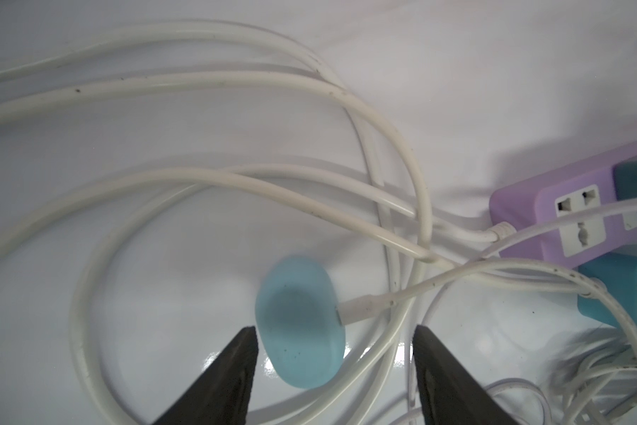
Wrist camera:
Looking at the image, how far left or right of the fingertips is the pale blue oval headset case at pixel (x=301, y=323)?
Close to 1.6 cm to the left.
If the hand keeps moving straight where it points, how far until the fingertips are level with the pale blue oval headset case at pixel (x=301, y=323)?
Close to 1.4 cm.
